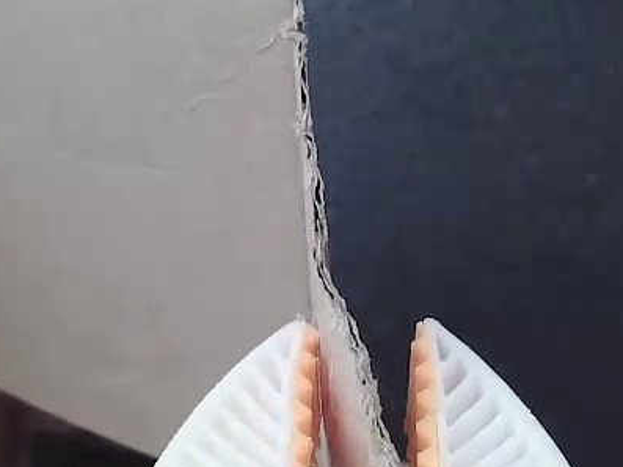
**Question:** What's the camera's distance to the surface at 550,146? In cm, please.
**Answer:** 27.9

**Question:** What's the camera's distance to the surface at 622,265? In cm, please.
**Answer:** 26.5

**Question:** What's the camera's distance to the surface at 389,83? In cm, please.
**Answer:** 30.2

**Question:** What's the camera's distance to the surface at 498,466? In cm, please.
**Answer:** 11.5

